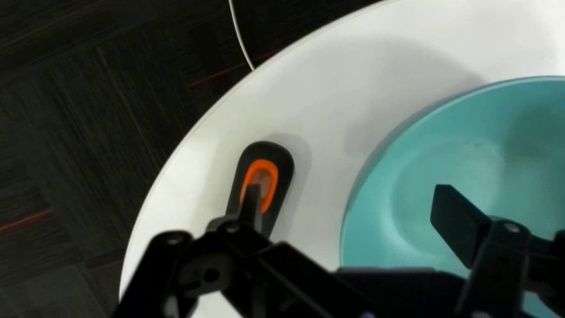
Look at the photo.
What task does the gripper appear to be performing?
Reaching towards the black and orange object
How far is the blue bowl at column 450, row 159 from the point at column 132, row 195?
Roughly 40.3 in.
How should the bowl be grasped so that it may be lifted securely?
Firmly by its rim
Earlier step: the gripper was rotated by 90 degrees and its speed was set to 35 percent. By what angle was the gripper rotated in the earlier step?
The gripper was rotated by 90 degrees.
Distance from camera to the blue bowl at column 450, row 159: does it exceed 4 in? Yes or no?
yes
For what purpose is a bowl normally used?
Holding food or other items
